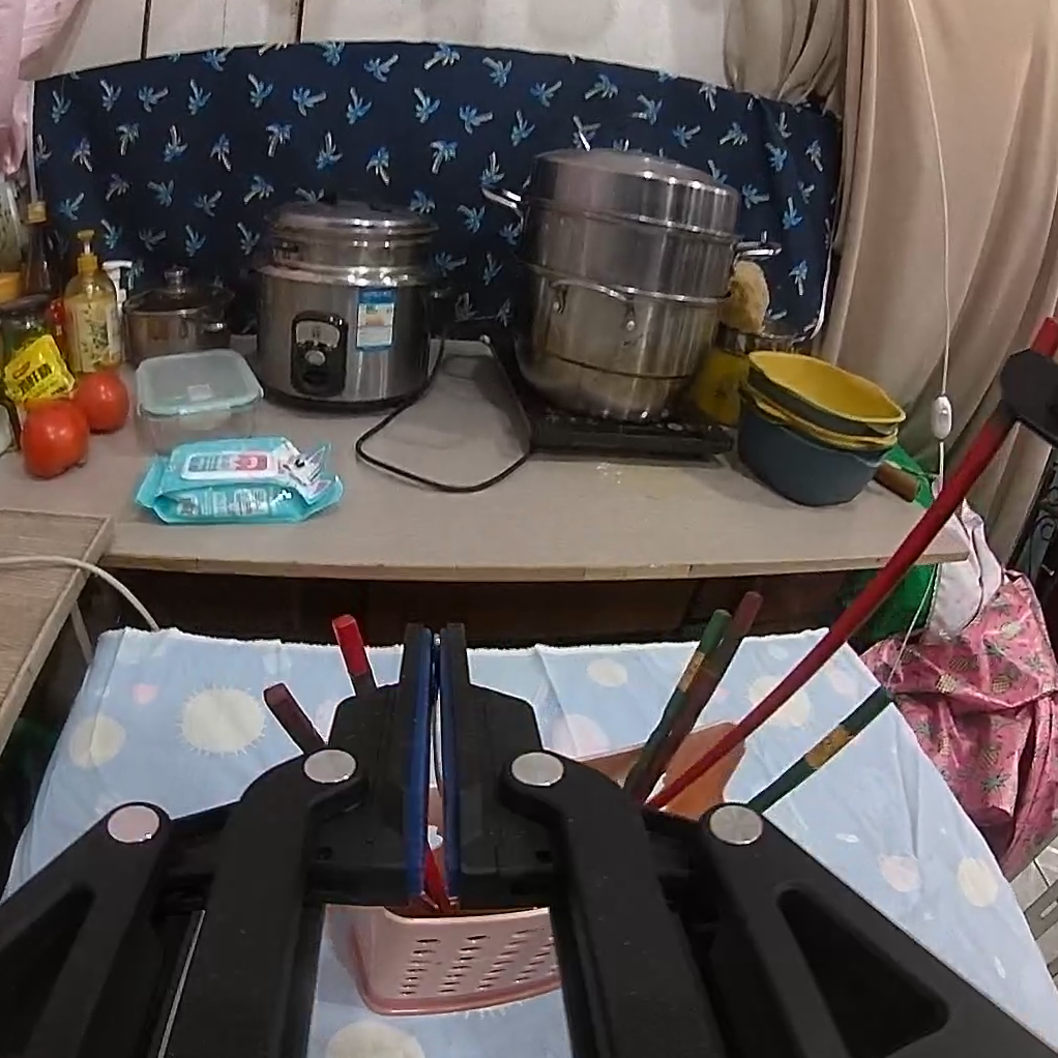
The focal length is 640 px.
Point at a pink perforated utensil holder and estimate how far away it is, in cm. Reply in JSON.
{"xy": [413, 964], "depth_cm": 20.5}
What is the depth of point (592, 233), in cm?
67.8
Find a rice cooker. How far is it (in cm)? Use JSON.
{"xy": [344, 272], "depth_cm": 74.2}
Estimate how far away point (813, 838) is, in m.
0.341
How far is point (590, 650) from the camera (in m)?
0.517
